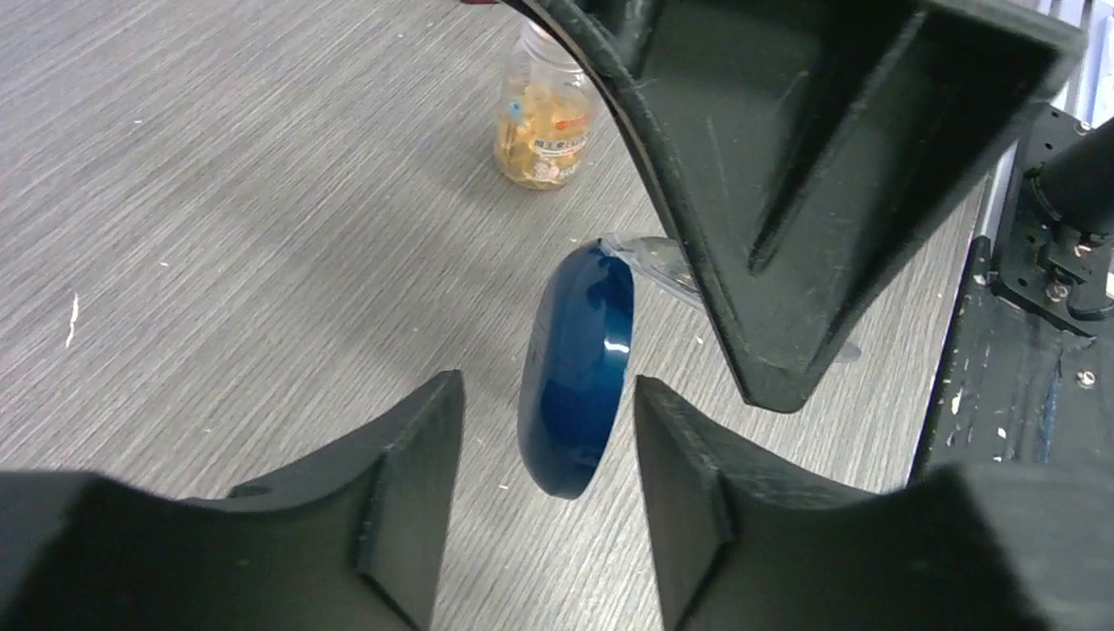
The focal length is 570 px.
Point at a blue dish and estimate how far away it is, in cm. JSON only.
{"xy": [574, 373], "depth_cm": 13.3}
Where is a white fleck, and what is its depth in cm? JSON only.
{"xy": [75, 309], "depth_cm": 24.8}
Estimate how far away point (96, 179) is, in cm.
27.5
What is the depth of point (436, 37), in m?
0.36
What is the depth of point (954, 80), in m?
0.09
